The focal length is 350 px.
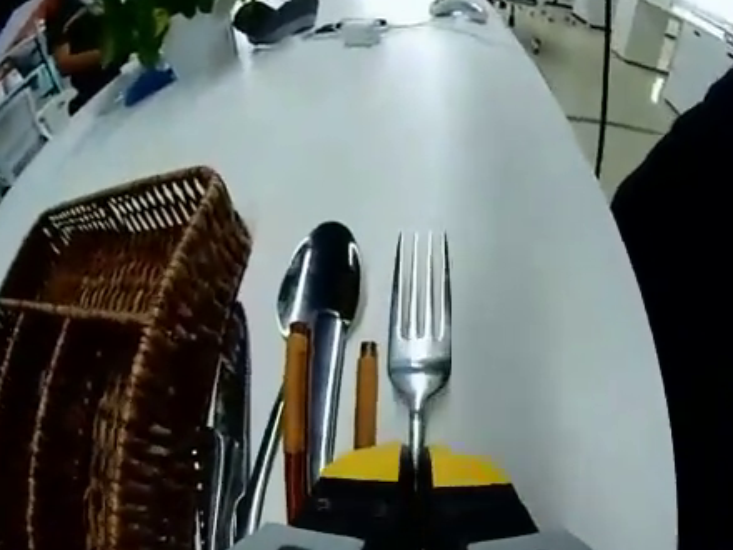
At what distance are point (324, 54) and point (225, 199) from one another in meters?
0.36

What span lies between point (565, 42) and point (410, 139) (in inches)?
128.24

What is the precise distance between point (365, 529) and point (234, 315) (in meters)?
0.15

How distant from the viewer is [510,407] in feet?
0.46

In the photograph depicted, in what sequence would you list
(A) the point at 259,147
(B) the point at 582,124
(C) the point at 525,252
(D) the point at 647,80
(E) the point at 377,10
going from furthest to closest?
(D) the point at 647,80
(B) the point at 582,124
(E) the point at 377,10
(A) the point at 259,147
(C) the point at 525,252

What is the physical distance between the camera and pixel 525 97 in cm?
29.1

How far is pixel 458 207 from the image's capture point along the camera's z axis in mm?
213

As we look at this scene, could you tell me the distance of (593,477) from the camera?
0.11 metres

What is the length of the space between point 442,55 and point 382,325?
36.8 centimetres

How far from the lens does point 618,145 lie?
133.5 cm

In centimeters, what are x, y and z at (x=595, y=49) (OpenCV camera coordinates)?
(195.1, -204.5, 215.7)

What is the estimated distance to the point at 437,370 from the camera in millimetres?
136

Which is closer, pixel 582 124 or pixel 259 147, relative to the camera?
pixel 259 147

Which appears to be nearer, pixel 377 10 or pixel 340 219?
pixel 340 219

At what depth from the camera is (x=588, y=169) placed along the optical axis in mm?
220

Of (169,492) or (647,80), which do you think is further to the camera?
(647,80)

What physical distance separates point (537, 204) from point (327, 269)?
13.9cm

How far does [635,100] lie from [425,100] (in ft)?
7.62

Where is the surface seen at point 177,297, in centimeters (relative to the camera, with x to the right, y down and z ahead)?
(-8.8, 1.0, 14.7)

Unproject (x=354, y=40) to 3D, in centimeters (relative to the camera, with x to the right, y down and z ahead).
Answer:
(-3.0, -33.4, 42.6)

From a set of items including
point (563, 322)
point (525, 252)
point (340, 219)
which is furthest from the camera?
point (340, 219)

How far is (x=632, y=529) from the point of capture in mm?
92

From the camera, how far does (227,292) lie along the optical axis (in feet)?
0.62
